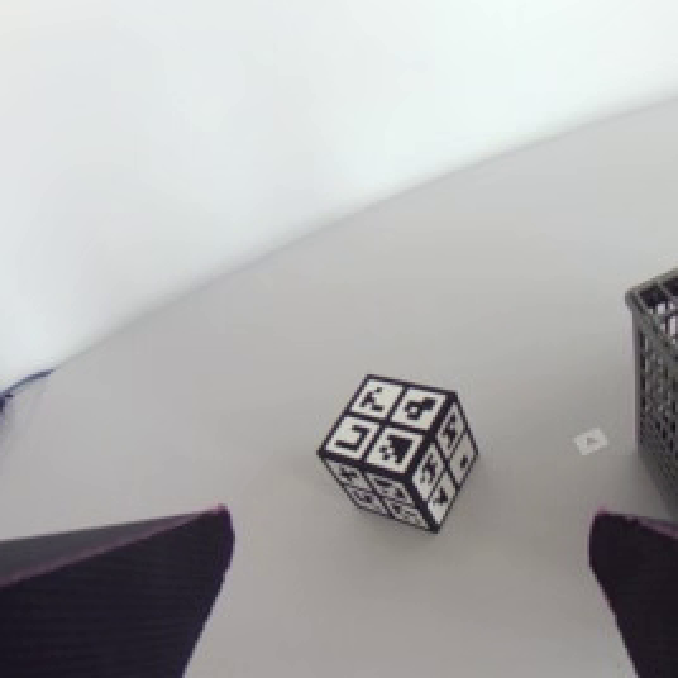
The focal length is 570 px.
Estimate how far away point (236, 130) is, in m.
0.513
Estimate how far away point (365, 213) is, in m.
0.600
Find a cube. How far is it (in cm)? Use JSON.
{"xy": [398, 451], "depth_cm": 29.7}
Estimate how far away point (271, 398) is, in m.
0.447
